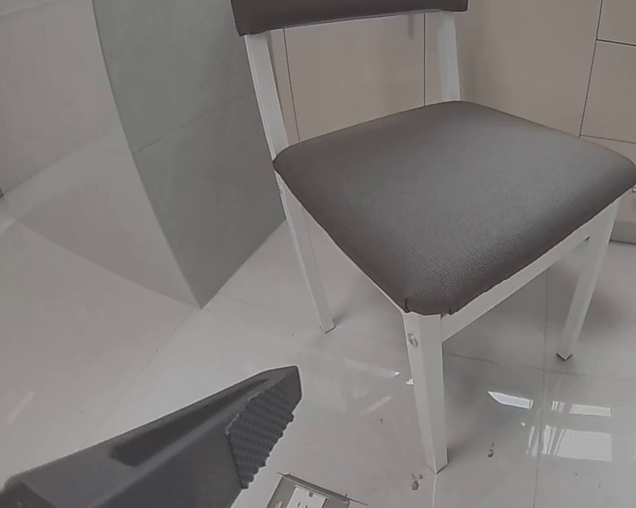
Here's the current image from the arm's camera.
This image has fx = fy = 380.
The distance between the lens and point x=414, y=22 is 71.3 cm.
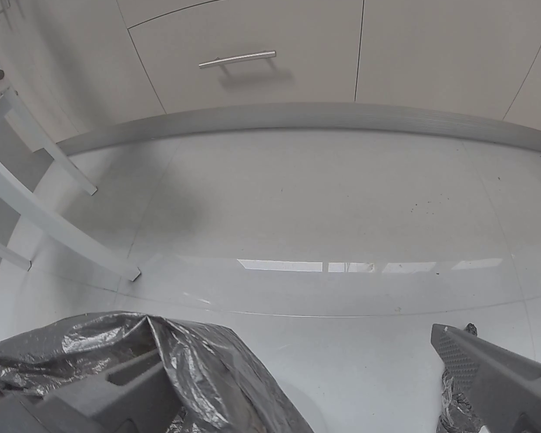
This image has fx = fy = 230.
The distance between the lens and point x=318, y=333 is 31.2 cm.
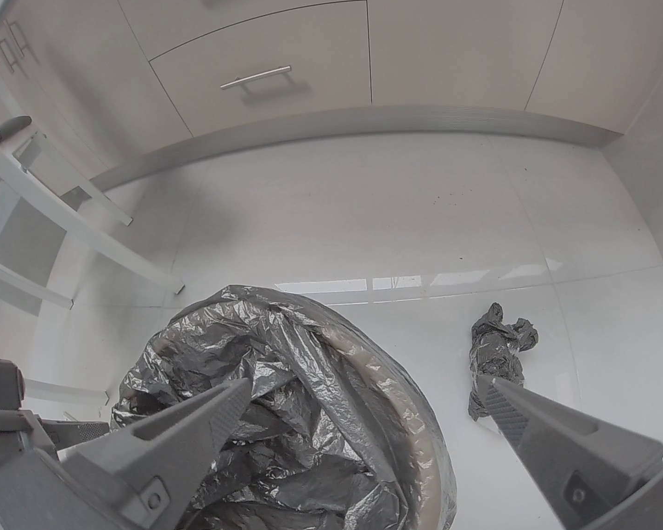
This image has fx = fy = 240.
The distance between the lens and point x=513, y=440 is 5.8 cm.
